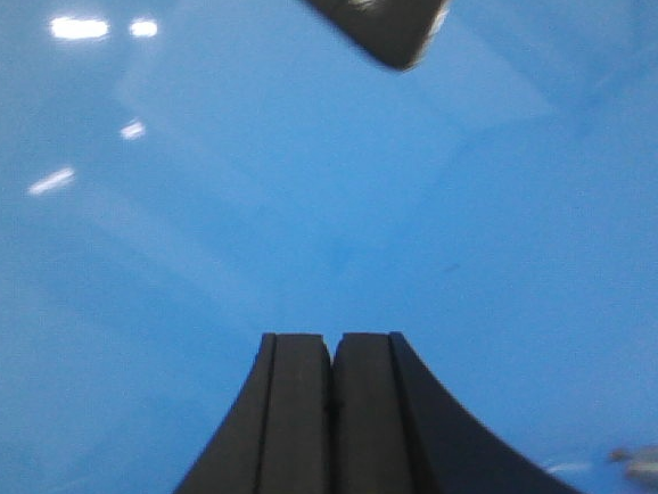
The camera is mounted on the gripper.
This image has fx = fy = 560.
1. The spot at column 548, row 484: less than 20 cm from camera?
Yes
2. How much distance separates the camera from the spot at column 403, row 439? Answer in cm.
8.4 cm or so.
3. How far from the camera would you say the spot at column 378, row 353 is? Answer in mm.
It's 103 mm away.
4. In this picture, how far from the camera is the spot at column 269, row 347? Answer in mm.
Estimated at 107 mm.
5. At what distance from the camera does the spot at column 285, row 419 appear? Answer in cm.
It's roughly 8.7 cm from the lens.
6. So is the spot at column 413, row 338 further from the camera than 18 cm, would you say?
Yes
